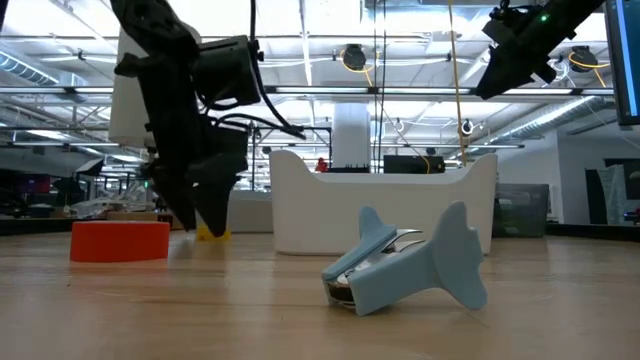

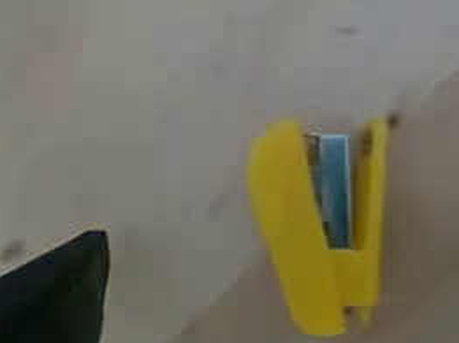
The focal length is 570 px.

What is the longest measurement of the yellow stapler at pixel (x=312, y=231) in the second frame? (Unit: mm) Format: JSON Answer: {"estimate_mm": 35}
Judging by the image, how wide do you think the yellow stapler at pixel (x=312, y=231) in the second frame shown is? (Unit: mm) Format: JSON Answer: {"estimate_mm": 23}
